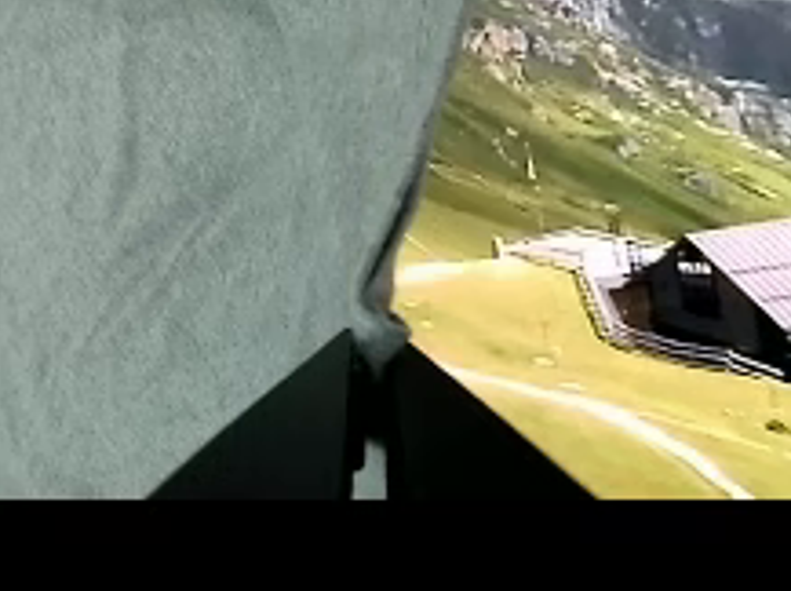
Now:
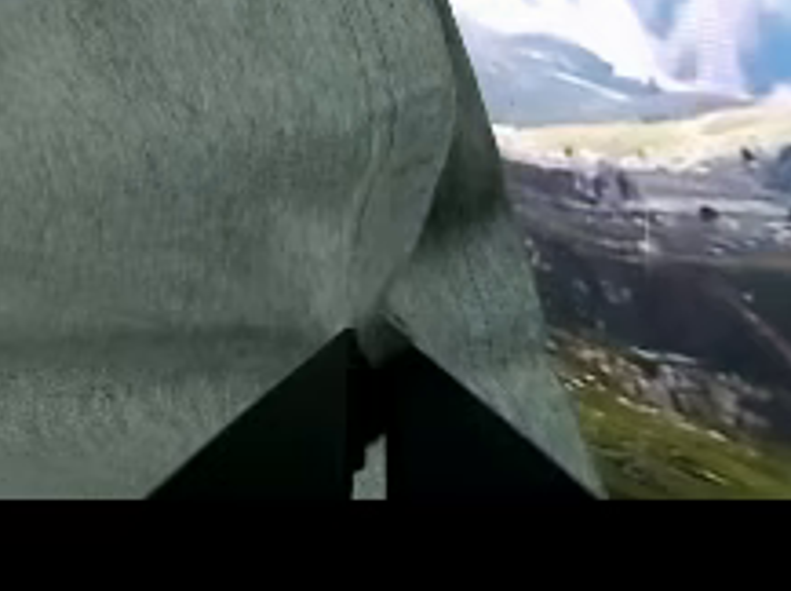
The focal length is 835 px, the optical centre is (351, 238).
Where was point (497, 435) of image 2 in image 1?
on the gripper
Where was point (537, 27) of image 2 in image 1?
out of view
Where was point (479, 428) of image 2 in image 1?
on the gripper
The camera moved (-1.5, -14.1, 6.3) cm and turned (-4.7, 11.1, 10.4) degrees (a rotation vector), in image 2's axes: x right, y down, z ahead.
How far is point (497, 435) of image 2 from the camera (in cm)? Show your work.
Same point in image 1: it moves with the camera, so can't triangulate
Depth ≈ 13.8 cm
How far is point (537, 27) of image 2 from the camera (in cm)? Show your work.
Same point in image 1: out of view, so can't triangulate
Depth ≈ 24.2 cm
